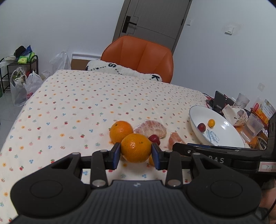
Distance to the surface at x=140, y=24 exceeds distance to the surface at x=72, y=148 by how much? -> Just about 117.7 cm.
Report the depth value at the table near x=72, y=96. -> About 29.8 cm from the camera.
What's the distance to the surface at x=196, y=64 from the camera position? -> The depth is 129.0 cm.
